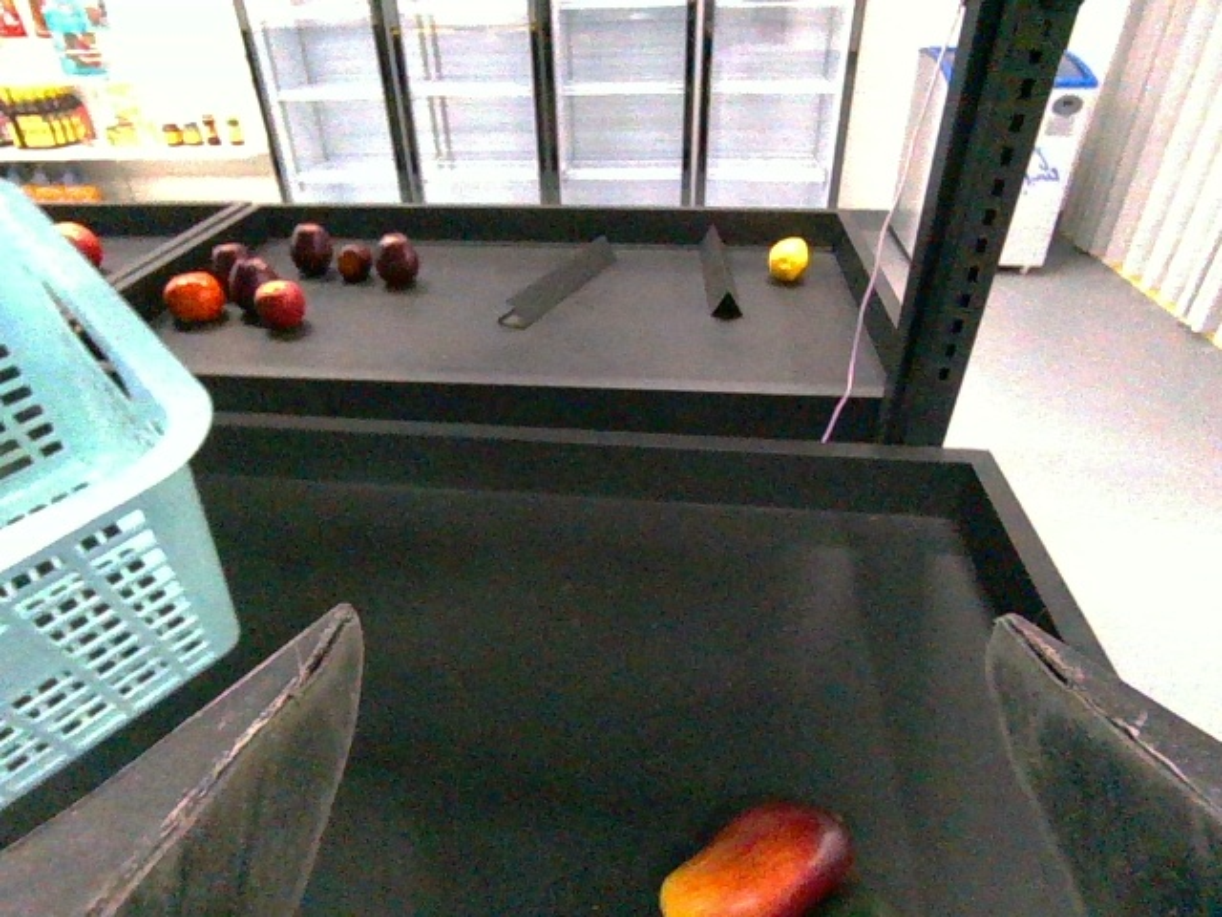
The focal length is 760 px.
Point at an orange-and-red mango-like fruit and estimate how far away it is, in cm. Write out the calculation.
Pixel: (758, 866)
Edge pixels: (692, 857), (852, 857)
Size in the image = 852 − 692 = 160 px
Actual size ≈ 9.7 cm
Depth = focal length × actual size ÷ size in the image = 760 × 9.7 ÷ 160 = 46.1 cm
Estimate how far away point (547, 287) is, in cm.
129.8
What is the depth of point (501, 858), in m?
0.488
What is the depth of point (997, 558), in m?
0.681
